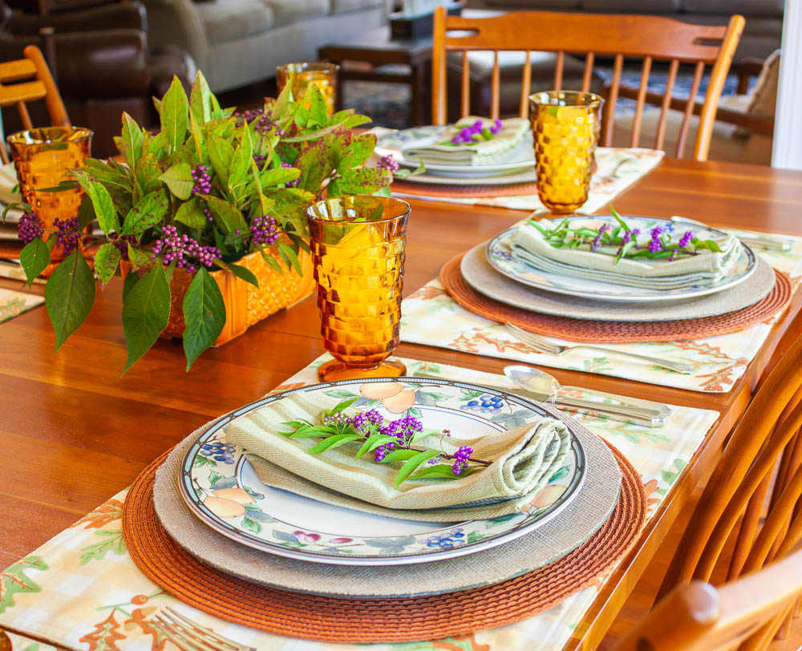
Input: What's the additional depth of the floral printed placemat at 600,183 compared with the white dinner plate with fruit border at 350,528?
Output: 0.984 m
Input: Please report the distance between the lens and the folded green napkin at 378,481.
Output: 0.981 m
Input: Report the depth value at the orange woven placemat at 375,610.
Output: 0.908 m
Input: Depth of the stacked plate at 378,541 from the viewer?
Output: 0.936 m
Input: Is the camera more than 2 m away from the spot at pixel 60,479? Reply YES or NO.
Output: NO
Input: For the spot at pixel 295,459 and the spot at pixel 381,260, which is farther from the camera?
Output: the spot at pixel 381,260
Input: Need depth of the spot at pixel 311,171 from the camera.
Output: 1.385 m
